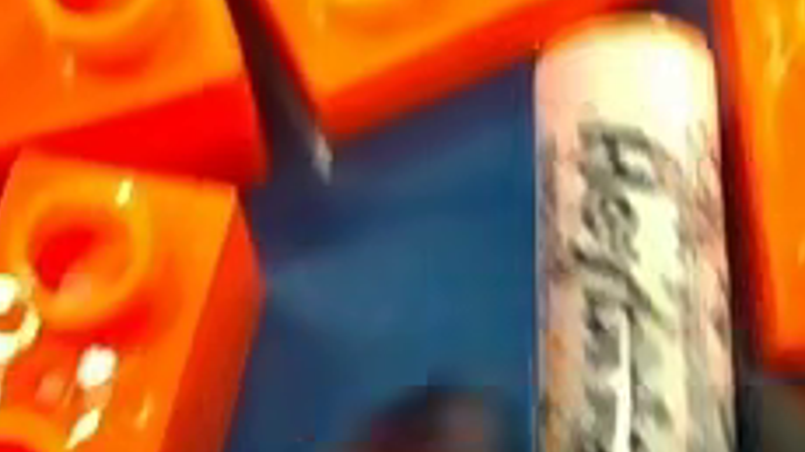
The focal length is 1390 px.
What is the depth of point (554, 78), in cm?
10.6
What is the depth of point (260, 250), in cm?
11.1
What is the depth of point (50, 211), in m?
0.094
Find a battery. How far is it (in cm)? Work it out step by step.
Location: (631, 261)
Edge pixels: (541, 357), (730, 350)
Span in the image = √((730 - 541)² + (357 - 350)²) = 189 px
Real span ≈ 1.3 cm
Depth = focal length × real span / span in the image = 1390 × 1.3 / 189 = 9.6 cm
